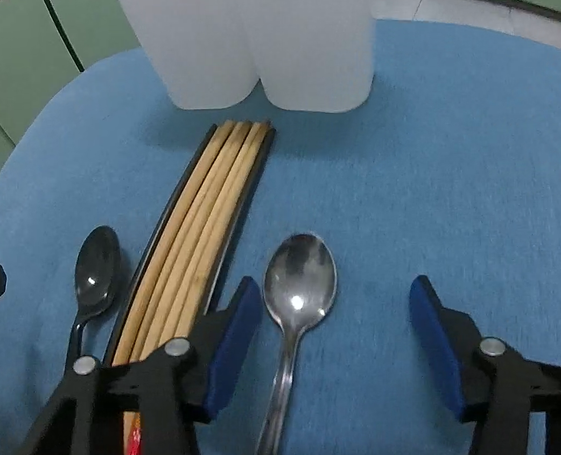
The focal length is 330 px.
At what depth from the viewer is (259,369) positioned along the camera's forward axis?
11.6 cm

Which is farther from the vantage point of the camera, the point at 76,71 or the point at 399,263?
the point at 76,71

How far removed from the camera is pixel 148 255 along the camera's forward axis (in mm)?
153

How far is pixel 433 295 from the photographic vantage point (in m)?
0.098

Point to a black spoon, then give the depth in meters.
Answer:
(97,271), 0.147 meters

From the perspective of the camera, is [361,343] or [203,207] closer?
[361,343]

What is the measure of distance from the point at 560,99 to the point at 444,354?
0.200 meters

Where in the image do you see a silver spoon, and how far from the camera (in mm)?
(300, 275), 124 mm

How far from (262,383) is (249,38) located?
0.568 ft

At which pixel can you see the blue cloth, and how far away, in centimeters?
[495,173], 13.4 centimeters

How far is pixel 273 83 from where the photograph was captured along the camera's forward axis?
183mm

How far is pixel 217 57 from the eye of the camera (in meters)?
0.176

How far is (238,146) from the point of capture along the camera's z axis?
176mm

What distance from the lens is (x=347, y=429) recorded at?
0.319ft

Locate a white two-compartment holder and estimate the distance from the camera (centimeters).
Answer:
[253,12], 14.7 centimeters

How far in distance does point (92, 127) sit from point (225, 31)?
0.154 m

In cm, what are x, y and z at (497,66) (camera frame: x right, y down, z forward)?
(15.1, -11.4, 17.6)

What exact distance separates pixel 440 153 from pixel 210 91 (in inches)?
5.67

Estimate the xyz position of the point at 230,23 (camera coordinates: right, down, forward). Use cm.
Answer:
(-3.2, -11.2, 15.9)

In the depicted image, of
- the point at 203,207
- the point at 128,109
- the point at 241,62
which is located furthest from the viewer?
the point at 128,109

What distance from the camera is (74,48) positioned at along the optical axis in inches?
40.35
